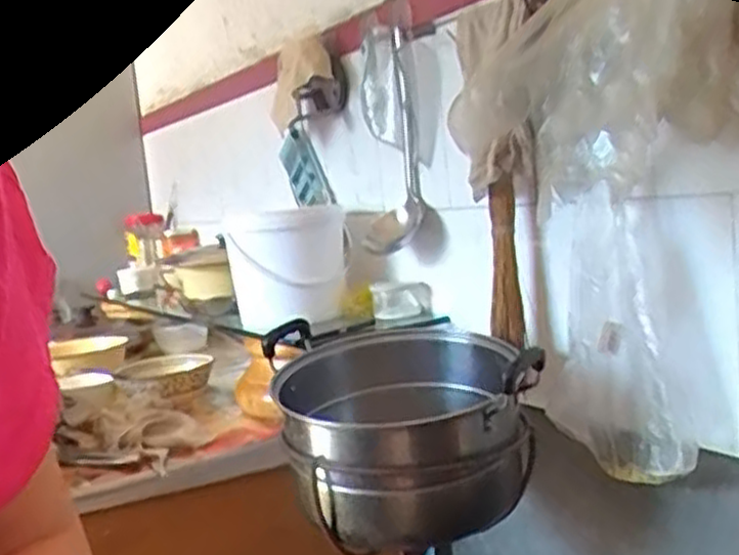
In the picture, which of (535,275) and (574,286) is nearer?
(574,286)

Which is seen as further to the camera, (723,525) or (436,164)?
(436,164)

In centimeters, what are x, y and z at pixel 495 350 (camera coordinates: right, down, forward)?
(16.6, 9.6, 103.7)

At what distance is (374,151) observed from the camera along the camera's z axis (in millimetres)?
1479

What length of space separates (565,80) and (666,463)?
444 millimetres

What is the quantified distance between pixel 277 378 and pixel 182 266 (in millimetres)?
760

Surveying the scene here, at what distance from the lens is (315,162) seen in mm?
1671

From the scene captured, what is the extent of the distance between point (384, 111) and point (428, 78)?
0.149 metres

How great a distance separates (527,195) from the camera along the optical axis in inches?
43.03

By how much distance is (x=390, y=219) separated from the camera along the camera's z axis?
134.3 centimetres

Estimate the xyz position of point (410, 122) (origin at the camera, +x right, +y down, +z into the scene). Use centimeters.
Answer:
(7.2, -26.8, 136.6)

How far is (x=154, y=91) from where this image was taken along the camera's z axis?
2.721m

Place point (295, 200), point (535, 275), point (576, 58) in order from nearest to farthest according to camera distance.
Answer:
point (576, 58)
point (535, 275)
point (295, 200)

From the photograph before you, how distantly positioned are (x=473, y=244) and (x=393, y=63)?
370 millimetres

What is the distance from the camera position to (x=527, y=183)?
3.556 ft

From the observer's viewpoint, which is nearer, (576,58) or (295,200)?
(576,58)

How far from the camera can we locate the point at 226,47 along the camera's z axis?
83.80 inches

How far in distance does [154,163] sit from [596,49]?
7.126ft

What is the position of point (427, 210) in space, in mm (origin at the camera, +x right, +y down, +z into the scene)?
(100, -115, 1361)

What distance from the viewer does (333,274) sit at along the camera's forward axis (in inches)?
58.35

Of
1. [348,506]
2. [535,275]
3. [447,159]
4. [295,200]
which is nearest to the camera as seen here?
[348,506]

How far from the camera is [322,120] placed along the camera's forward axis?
1.639m

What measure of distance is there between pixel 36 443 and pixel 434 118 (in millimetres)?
1063
